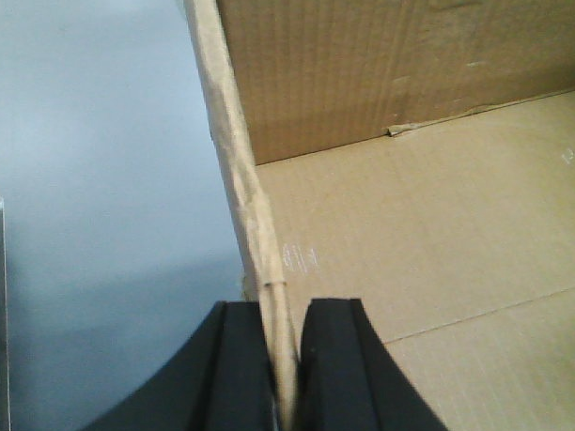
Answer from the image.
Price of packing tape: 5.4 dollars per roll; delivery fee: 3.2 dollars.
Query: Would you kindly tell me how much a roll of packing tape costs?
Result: A roll of packing tape costs 5.4 dollars.
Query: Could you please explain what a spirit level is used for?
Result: A spirit level is used to check whether a surface is perfectly horizontal or vertical.
Query: How far is the brown carton at column 431, row 227 from me, looking through this camera? Tell me briefly.
Result: 311 mm or so.
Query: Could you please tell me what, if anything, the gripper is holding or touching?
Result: The dark gripper fingers appear to be on either side of the edge of a cardboard flap or wall.
Query: Report the depth value at the spot at column 489, row 369. Tell me briefly.
Result: Looks like 273 mm.
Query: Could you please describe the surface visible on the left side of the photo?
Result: A plain, smooth bluish-grey surface
Query: How far does the camera sit from the spot at column 546, row 263? Tell me briefly.
Result: Roughly 307 mm from the viewpoint.
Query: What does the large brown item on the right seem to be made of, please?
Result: Cardboard
